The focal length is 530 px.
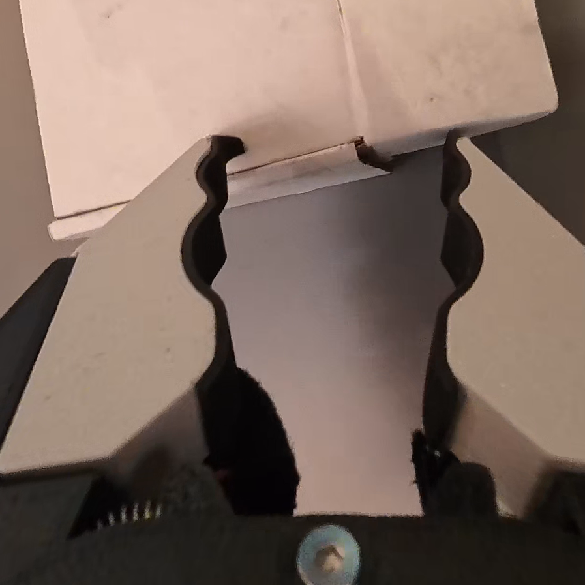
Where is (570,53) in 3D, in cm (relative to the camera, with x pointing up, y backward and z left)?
(8.0, -15.4, -9.3)

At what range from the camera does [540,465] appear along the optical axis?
0.06 meters

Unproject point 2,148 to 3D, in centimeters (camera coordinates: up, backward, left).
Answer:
(7.1, -24.6, 13.2)

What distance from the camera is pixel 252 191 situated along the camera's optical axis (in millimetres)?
157

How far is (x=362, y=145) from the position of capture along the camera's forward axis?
5.35 inches

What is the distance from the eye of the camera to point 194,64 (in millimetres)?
147

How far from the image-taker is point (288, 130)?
0.465 feet

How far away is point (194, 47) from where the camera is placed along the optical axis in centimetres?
14.7

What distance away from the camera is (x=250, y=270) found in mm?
209

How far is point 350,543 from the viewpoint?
56 millimetres

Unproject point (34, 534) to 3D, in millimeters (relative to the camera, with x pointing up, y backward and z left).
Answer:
(-23, -63, 26)

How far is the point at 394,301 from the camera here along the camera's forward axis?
19.0cm
